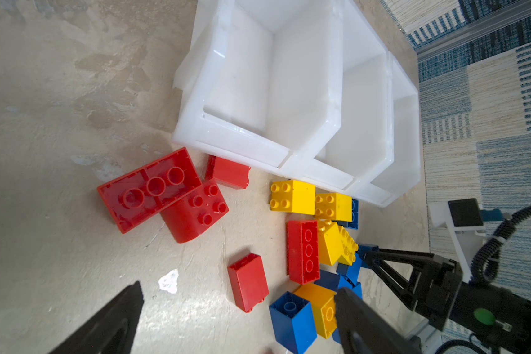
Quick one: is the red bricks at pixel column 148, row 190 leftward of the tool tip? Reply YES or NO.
YES
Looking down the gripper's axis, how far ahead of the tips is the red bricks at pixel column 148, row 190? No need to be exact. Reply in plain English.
Along the gripper's pointing direction, the red bricks at pixel column 148, row 190 lies ahead of the fingertips by 0.06 metres.
